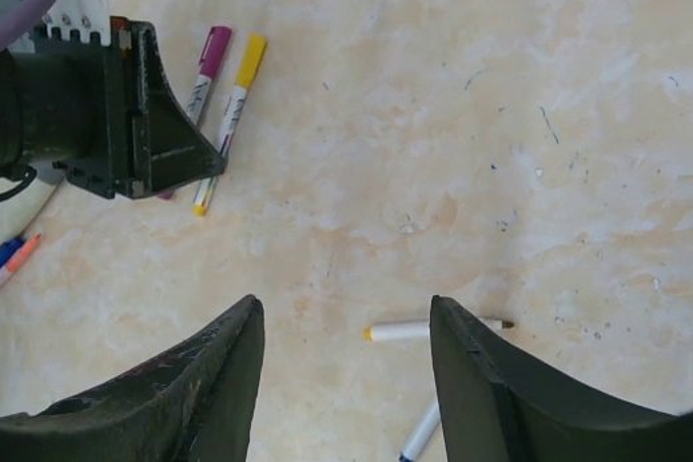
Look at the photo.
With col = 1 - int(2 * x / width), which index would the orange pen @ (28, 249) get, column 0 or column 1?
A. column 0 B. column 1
B.
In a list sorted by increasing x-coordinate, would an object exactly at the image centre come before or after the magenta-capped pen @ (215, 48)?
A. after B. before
A.
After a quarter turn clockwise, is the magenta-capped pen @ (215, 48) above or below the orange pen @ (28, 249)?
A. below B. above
A.
